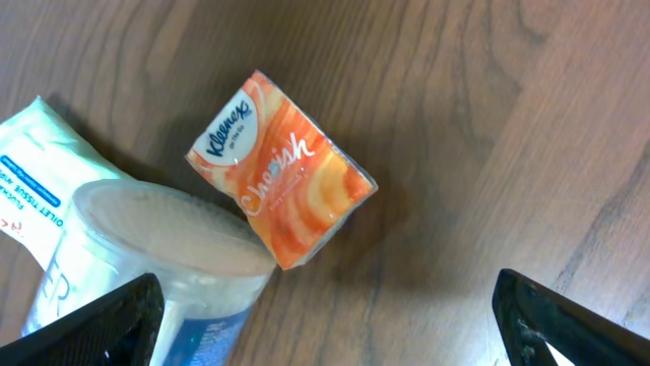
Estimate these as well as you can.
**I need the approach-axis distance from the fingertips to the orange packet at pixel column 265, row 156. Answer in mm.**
59 mm.

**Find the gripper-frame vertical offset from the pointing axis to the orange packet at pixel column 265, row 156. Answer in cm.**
Go 2.3 cm up.

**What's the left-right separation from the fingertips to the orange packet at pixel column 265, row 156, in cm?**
About 2.4 cm left.

